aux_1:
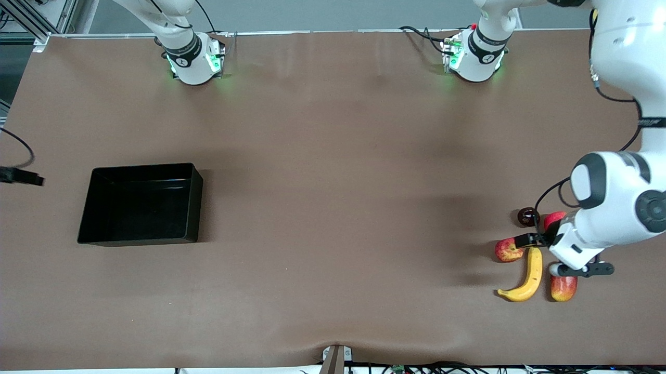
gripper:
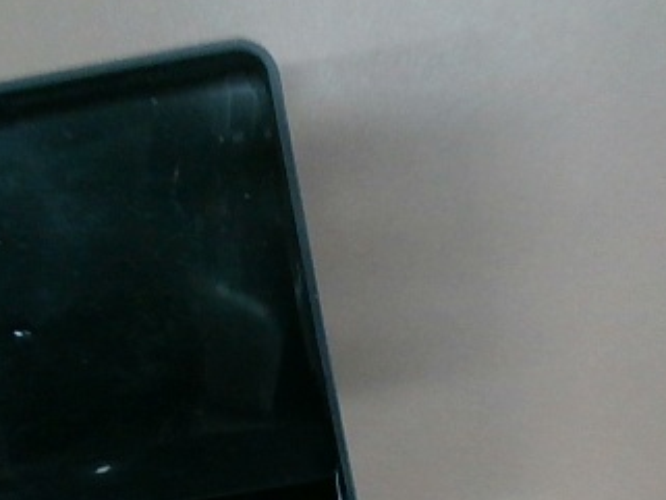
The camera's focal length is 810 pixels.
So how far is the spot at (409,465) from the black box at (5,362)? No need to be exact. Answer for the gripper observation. 9 inches.
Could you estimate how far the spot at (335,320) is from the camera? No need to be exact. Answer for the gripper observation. 17 inches.
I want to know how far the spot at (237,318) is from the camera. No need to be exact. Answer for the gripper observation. 17 inches.
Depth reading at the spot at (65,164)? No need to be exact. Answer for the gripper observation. 16 inches.
